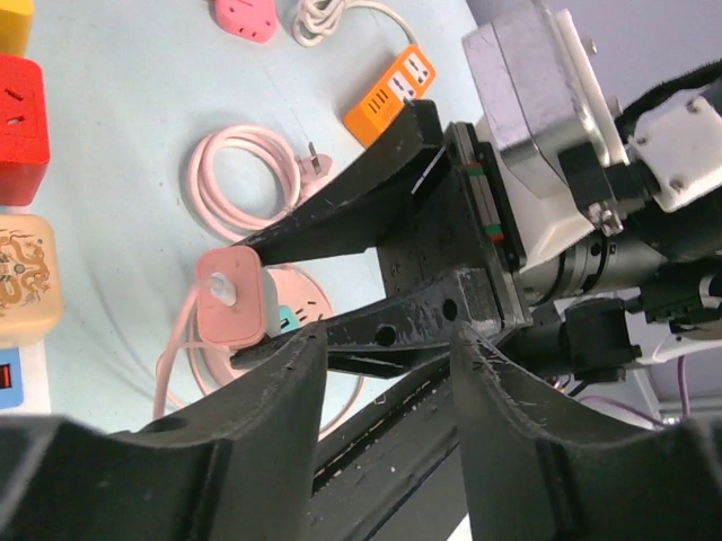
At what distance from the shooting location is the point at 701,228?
0.165 meters

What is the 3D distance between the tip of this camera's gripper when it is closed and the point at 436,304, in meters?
0.024

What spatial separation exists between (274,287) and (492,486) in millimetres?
155

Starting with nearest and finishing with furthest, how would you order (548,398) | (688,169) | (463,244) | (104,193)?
(548,398) → (688,169) → (463,244) → (104,193)

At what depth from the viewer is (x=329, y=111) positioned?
0.507m

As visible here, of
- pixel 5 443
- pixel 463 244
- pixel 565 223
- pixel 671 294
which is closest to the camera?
pixel 5 443

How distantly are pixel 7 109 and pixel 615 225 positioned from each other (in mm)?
278

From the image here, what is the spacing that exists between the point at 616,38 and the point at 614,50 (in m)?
0.015

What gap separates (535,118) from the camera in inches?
4.53

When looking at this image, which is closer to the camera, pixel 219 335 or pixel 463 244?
pixel 463 244

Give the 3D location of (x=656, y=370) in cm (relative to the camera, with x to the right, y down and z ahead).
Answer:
(49.6, 16.8, 77.9)

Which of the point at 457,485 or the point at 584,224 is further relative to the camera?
the point at 457,485

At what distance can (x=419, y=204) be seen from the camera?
20.2 centimetres

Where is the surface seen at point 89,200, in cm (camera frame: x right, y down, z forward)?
(-18.5, -4.8, 34.4)

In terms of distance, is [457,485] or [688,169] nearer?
[688,169]

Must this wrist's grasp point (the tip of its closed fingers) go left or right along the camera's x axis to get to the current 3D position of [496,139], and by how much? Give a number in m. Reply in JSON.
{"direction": "right", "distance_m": 0.026}

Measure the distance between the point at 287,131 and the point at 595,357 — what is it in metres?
0.378

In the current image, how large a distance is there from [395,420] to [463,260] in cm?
31.1

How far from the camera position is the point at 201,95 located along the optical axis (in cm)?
42.0

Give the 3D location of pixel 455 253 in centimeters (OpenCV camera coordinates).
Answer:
(3.5, -0.7, 17.8)

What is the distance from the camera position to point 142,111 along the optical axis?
0.385 metres

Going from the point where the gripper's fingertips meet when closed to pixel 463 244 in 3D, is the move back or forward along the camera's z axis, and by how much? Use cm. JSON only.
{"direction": "forward", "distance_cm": 2.3}

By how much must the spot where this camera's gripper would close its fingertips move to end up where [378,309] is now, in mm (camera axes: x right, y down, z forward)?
(-1, -5, 34)

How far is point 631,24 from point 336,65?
43.8cm

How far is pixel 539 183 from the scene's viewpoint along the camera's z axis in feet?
0.413

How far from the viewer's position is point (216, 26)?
0.449 metres

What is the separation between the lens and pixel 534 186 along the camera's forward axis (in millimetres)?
128
